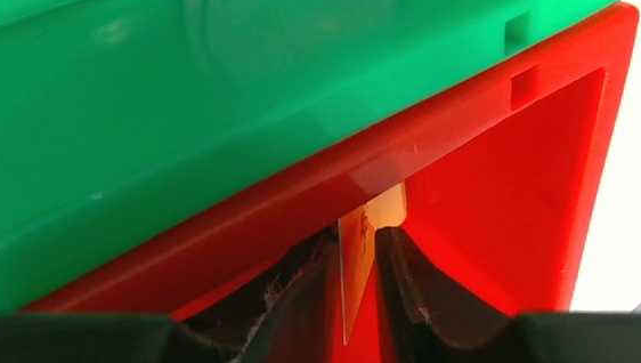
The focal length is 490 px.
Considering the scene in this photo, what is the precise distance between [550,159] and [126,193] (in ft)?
0.33

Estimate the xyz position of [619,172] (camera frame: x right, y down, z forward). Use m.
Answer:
(0.203, -0.006, 0.316)

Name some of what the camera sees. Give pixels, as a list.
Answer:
- gold credit card (355,281)

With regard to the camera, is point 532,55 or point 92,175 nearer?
point 92,175

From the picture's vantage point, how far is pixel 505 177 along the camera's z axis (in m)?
0.14

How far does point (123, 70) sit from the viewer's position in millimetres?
85

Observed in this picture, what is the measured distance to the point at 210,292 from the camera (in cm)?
8.2

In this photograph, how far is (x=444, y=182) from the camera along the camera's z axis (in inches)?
6.37

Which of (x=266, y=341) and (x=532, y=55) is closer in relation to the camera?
(x=266, y=341)

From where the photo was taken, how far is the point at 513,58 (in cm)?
8.6

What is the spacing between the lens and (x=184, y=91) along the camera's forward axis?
7.6 cm

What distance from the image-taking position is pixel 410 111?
8.0 centimetres

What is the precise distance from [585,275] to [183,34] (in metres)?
0.38

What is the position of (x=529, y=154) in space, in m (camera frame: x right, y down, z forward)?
(0.055, -0.007, 0.124)

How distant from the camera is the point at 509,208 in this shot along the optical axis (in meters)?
0.14

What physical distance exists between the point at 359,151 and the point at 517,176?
2.90 inches

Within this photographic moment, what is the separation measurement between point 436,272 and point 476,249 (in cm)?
7.3
